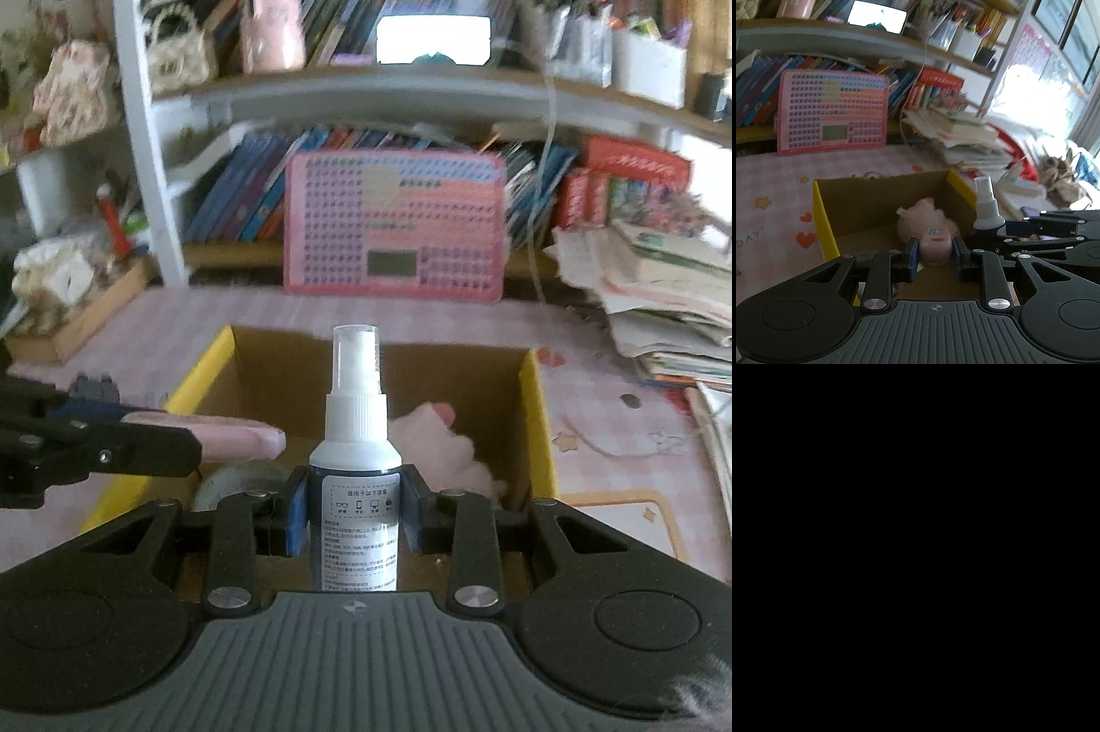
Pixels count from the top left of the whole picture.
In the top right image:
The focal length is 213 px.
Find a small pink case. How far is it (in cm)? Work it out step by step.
Position in the image: (936, 244)
Opposite edges: (919, 245), (952, 245)
Apparent size = 952 - 919 = 33 px
Real size: about 1.9 cm
Distance from the camera = focal length * real size / apparent size = 213 * 1.9 / 33 = 12.3 cm
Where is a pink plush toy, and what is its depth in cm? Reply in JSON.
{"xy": [921, 219], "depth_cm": 32.4}
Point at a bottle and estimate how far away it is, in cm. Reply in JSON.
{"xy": [986, 211], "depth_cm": 19.9}
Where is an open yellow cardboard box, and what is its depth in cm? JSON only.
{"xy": [819, 211], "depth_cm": 21.9}
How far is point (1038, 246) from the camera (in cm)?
14.2
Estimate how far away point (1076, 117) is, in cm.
253.4
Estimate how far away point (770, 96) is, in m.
0.384
